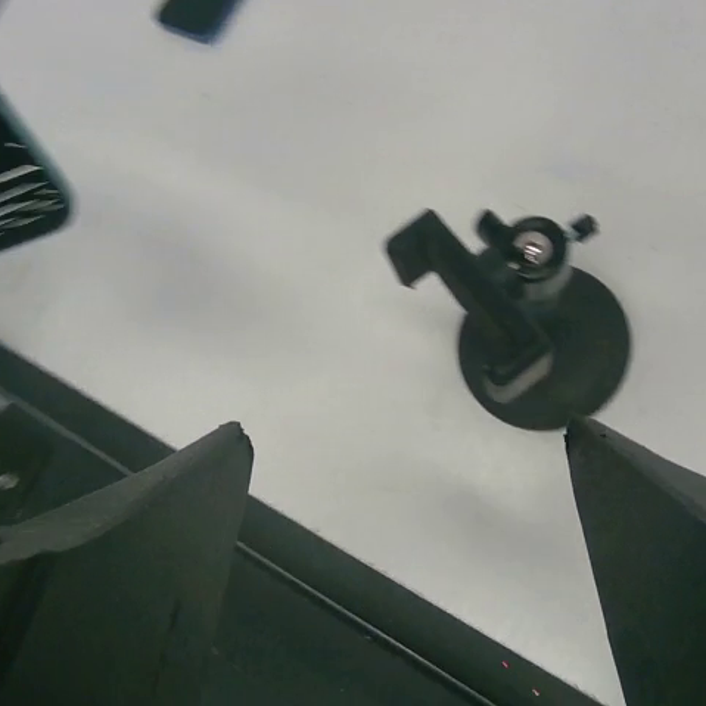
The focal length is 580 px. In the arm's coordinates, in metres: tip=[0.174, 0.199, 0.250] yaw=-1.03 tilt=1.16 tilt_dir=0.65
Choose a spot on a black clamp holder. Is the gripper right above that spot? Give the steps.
Black clamp holder: at (544, 347)
Going straight down, the gripper lands at: (500, 482)
Gap right in the picture: about 0.035 m
Gap up in the picture: about 0.034 m
Picture right, in the arm's axes = (cos(yaw), sin(yaw)) = (cos(-1.03), sin(-1.03)) = (0.515, -0.857)
Picture up, in the arm's axes = (-sin(yaw), cos(yaw)) = (0.857, 0.515)
Move = gap right * picture right + gap up * picture up = 0.035 * (0.515, -0.857) + 0.034 * (0.857, 0.515) = (0.047, -0.012) m
New position = tip + move = (0.174, 0.199) + (0.047, -0.012) = (0.221, 0.187) m
Length of the move = sqrt(0.047^2 + (-0.012)^2) = 0.049 m
Lined up (within 0.02 m)? 0.049 >= 0.02, so no
